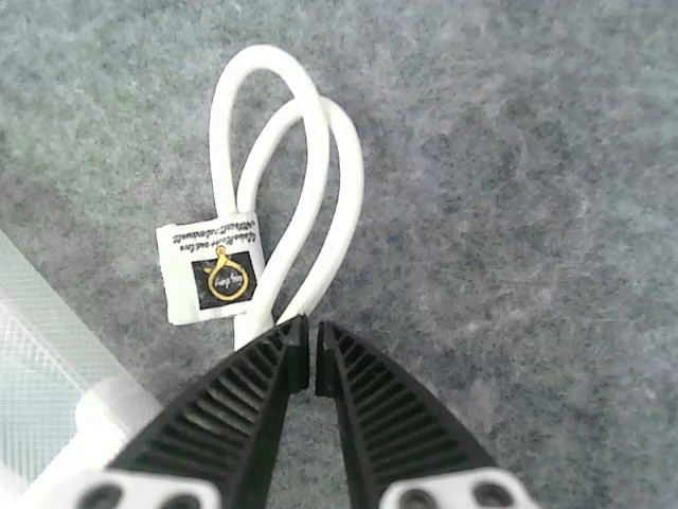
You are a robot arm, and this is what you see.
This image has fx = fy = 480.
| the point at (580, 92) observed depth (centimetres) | 13.4 |
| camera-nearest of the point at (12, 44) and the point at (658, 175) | point at (658, 175) |
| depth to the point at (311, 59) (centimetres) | 14.5 |
